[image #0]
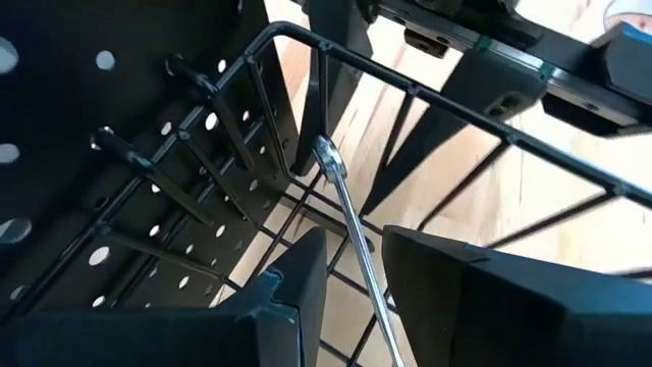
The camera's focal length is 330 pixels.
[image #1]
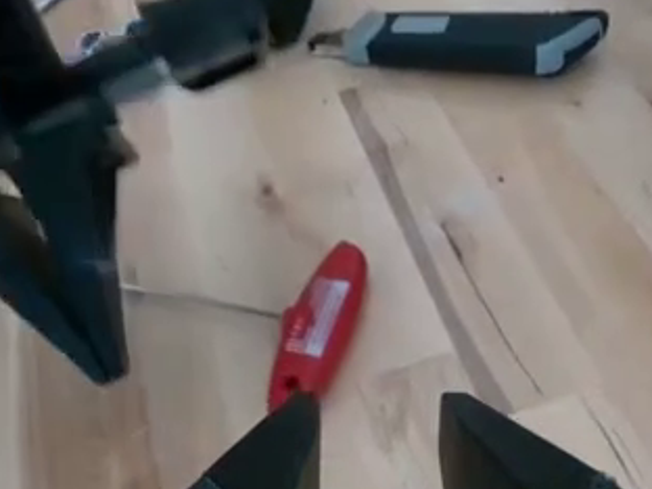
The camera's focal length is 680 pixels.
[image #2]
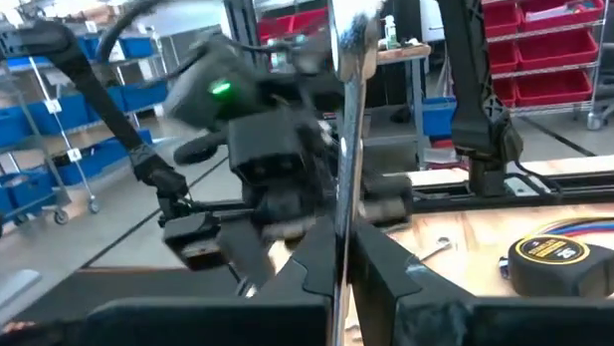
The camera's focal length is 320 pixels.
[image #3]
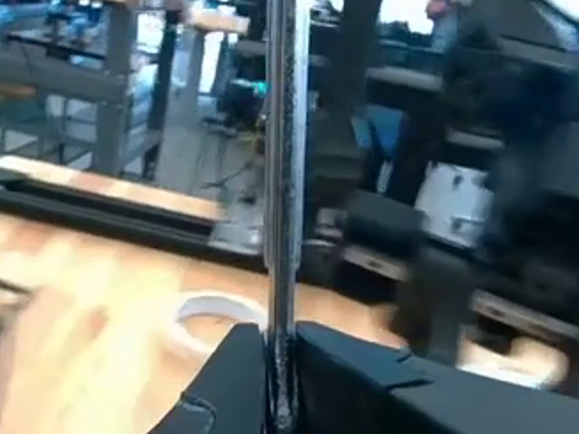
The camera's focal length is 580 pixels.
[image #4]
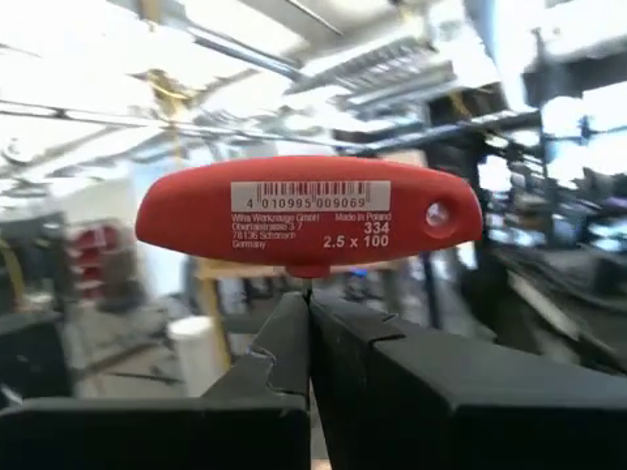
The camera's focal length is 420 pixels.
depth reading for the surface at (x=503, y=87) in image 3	32 centimeters.
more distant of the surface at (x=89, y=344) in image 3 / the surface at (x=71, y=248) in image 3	The surface at (x=71, y=248) in image 3.
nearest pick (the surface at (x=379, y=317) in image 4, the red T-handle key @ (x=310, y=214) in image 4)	The surface at (x=379, y=317) in image 4.
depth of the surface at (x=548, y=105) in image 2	292 centimeters.
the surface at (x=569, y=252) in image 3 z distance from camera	26 centimeters.
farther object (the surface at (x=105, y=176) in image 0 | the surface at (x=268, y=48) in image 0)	The surface at (x=268, y=48) in image 0.
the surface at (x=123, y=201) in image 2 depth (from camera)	312 centimeters.
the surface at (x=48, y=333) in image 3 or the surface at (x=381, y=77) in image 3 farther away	The surface at (x=381, y=77) in image 3.
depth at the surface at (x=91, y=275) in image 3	54 centimeters.
